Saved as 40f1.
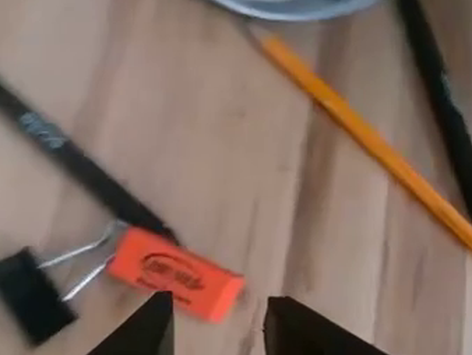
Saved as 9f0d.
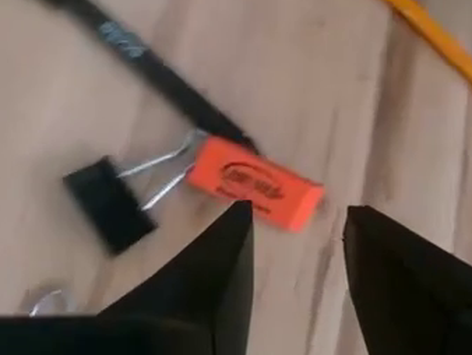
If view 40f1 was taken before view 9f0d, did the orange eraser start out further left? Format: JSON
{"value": "yes"}

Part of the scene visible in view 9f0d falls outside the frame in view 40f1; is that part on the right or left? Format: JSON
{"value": "left"}

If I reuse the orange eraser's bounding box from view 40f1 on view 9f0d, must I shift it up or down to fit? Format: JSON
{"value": "up"}

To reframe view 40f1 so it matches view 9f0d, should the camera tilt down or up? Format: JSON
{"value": "down"}

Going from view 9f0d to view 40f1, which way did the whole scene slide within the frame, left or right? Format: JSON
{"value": "left"}

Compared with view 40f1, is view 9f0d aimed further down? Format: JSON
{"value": "yes"}

